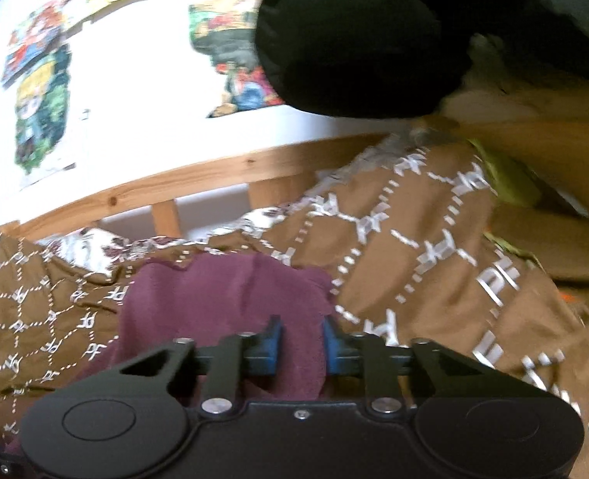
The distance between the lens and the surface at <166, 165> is 54.5 centimeters.
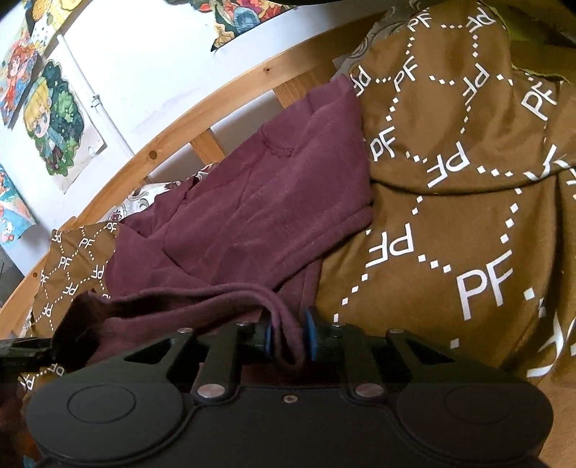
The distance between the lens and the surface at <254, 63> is 44.5 centimeters.
